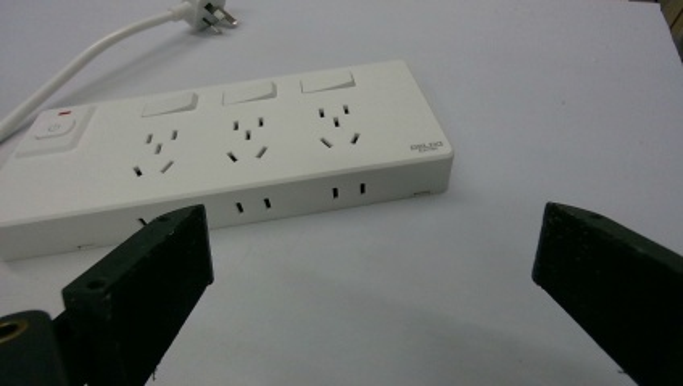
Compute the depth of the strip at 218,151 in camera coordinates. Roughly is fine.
165mm.
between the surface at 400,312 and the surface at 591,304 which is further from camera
That's the surface at 400,312.
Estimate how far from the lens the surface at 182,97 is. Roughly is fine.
192mm or so.
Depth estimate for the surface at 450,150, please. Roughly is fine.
Close to 158mm.
